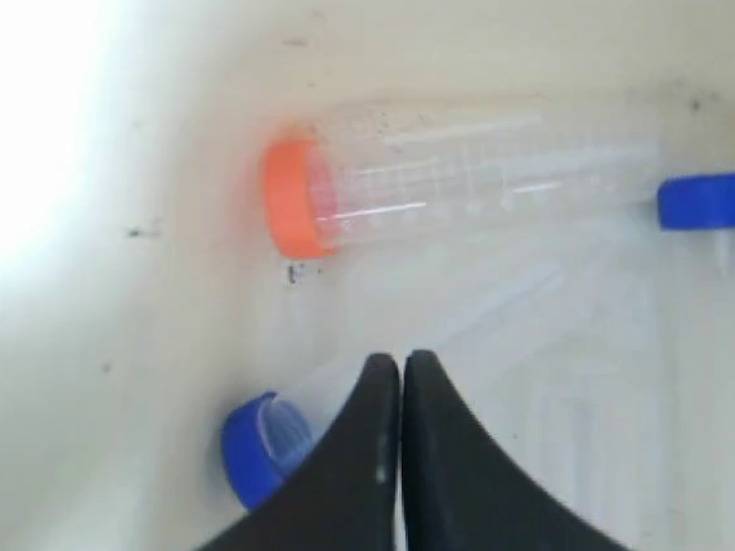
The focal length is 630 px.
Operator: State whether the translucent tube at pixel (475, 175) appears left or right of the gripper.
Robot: Looks like right.
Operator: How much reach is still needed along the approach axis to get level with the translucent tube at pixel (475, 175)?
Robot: Something like 7.3 cm.
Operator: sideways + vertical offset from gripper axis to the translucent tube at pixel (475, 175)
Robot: Move the gripper 2.2 cm to the right and 2.3 cm up.
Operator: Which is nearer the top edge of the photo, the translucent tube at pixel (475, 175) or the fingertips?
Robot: The translucent tube at pixel (475, 175) is nearer the top of the photo than the fingertips.
